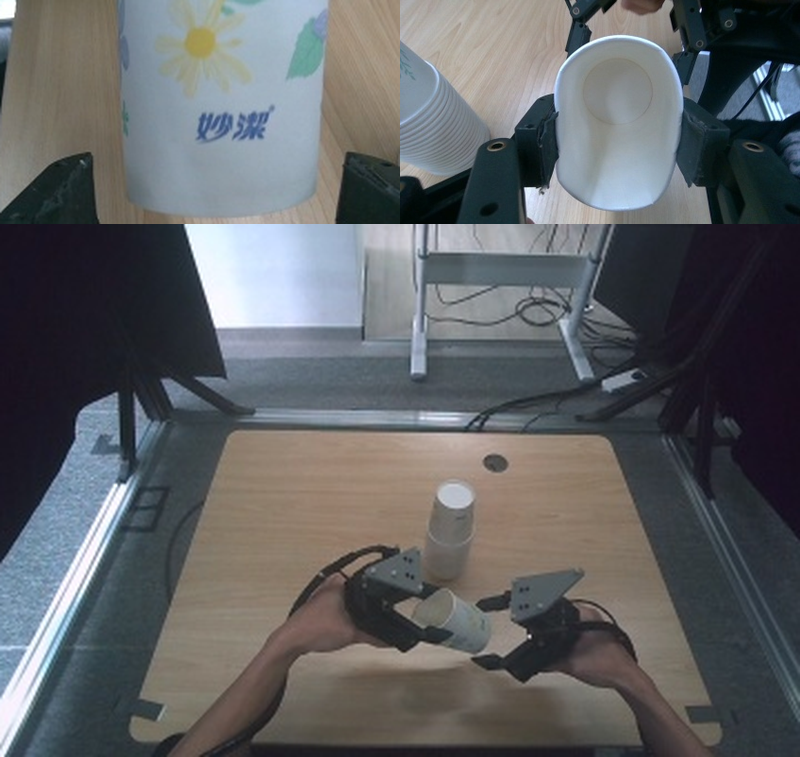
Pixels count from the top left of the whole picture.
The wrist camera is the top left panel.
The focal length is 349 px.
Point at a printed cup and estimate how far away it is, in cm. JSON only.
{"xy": [219, 82], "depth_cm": 9.1}
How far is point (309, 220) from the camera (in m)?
0.202
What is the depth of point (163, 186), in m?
0.101
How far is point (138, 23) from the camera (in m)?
0.095
